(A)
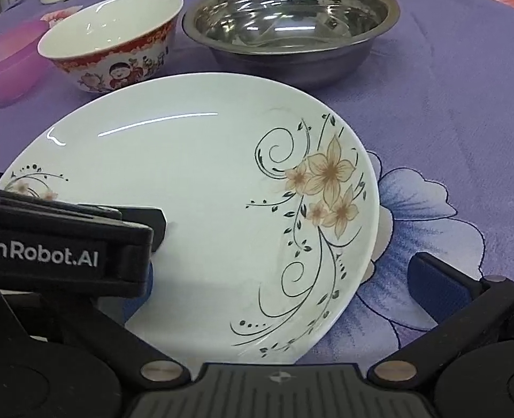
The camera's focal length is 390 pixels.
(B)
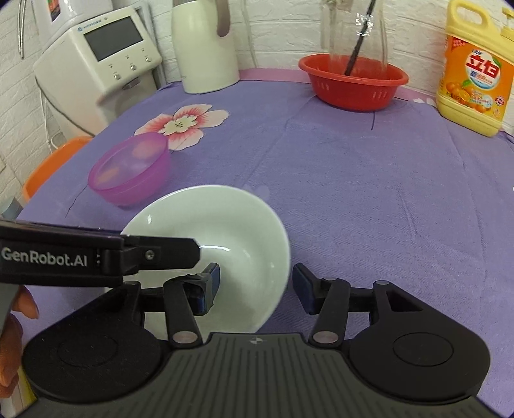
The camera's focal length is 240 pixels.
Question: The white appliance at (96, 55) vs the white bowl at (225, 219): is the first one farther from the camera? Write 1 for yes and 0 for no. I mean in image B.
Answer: 1

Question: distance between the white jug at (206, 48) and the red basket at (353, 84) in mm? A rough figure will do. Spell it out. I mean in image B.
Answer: two hundred eighty-nine millimetres

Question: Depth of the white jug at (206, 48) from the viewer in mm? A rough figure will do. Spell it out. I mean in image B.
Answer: three hundred eighty millimetres

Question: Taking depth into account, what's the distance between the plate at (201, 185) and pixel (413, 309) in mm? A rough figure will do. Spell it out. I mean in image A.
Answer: one hundred thirteen millimetres

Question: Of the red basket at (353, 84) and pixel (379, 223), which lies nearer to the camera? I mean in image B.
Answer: pixel (379, 223)

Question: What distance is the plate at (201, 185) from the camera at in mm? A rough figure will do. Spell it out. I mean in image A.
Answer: one hundred ninety-three millimetres

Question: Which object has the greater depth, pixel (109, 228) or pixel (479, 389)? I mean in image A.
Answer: pixel (109, 228)

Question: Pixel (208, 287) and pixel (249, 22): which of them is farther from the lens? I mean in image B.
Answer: pixel (249, 22)

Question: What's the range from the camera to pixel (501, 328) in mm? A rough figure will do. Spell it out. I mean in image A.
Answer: seventy-three millimetres

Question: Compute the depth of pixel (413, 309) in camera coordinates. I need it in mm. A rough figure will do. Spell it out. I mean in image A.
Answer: one hundred thirty-nine millimetres

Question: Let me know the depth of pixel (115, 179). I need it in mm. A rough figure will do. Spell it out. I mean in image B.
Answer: two hundred forty-seven millimetres

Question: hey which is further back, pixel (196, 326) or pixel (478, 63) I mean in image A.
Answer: pixel (478, 63)

